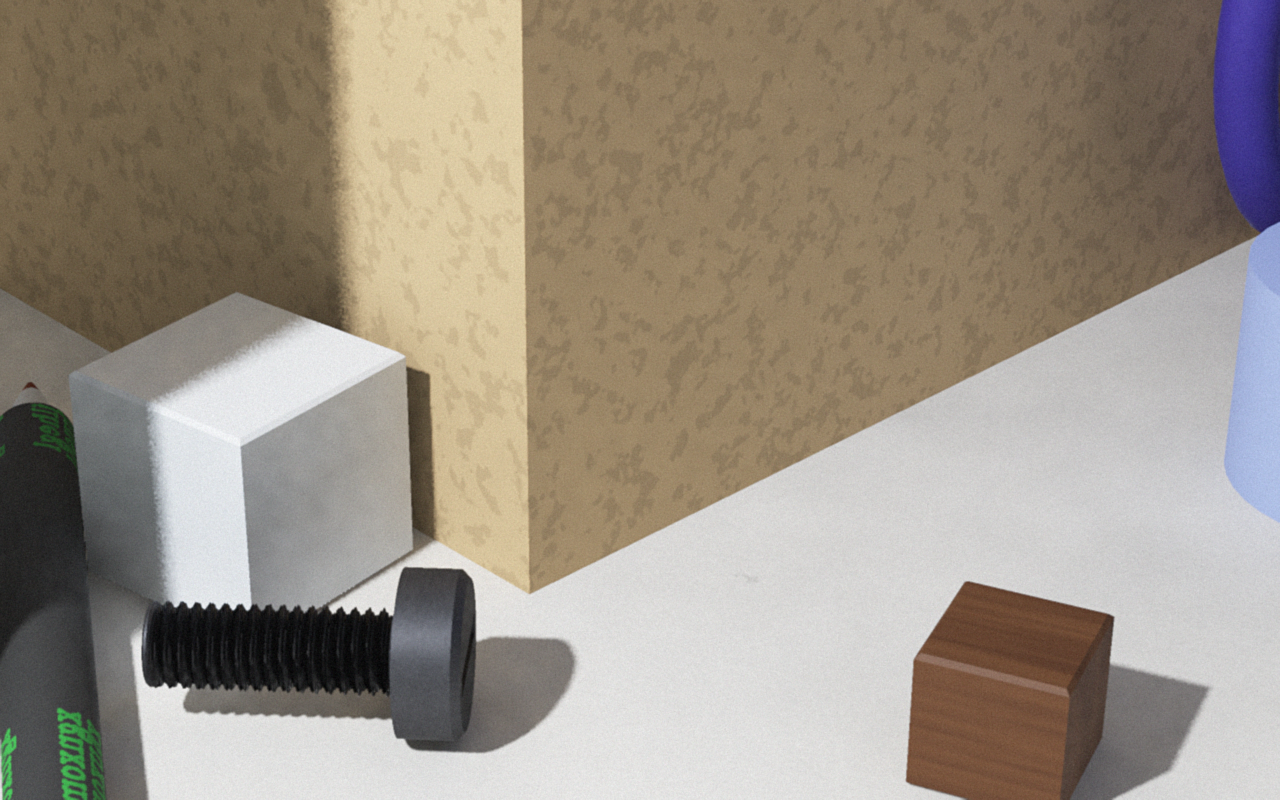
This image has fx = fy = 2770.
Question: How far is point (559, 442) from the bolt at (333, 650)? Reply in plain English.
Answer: Best guess: 5.1 cm.

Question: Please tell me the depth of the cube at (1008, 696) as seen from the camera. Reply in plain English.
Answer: Its depth is about 34.8 cm.

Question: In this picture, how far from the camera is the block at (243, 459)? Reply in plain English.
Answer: 37.4 cm or so.

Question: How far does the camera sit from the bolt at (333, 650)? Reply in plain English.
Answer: Around 36.2 cm.

